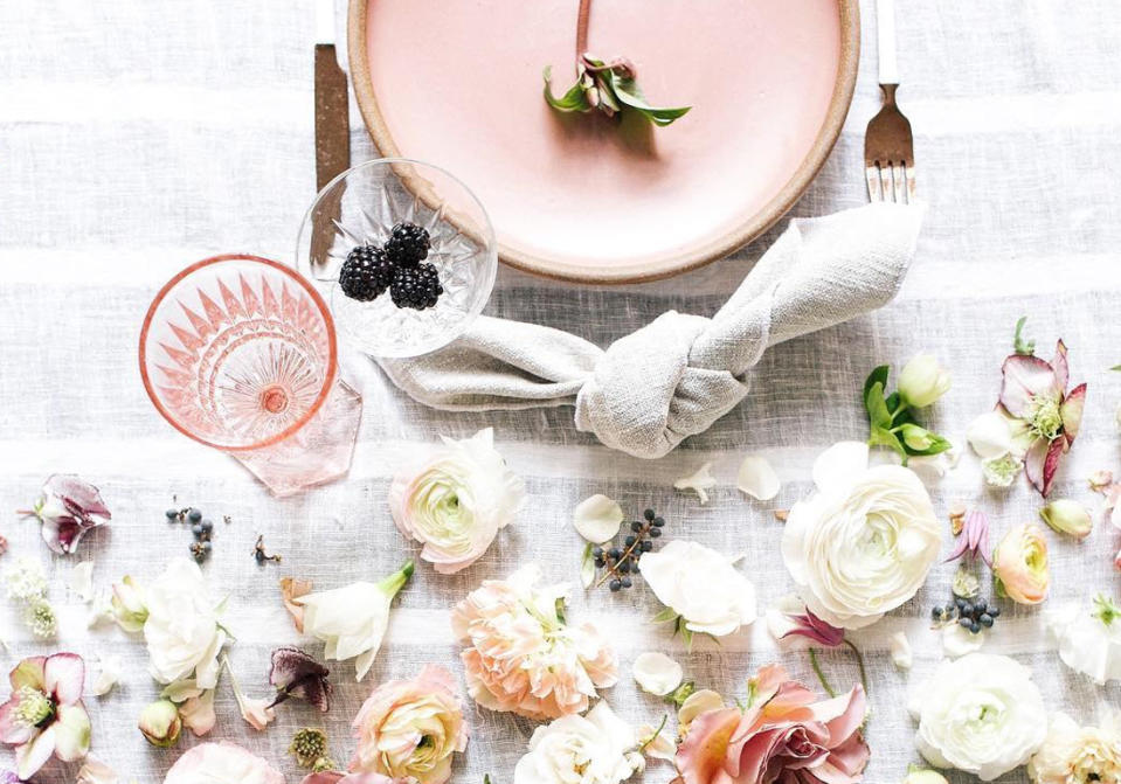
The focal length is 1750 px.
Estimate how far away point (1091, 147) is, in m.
0.955
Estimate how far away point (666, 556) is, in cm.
92.2
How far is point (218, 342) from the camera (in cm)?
89.5
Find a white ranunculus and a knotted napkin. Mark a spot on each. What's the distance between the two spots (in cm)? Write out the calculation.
White ranunculus: pixel (859, 538), depth ≈ 90.8 cm
Knotted napkin: pixel (678, 345), depth ≈ 90.3 cm
Difference in the image plane ≈ 13.8 cm
Depth difference = 90.8 - 90.3 = 0.5 cm
Distance = √(difference in the image plane² + depth difference²) = √(13.8² + 0.5²) = 13.8 cm
